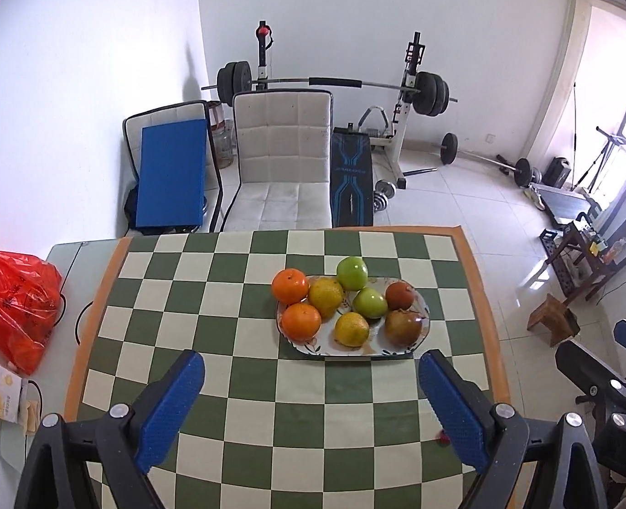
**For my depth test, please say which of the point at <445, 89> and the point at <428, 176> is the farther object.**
the point at <428, 176>

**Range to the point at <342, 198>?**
about 5.3 ft

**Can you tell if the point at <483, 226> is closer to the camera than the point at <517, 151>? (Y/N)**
Y

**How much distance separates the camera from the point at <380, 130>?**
about 6.9 ft

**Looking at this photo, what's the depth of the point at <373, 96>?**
about 6.3 ft

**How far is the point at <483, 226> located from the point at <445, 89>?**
about 3.2 ft

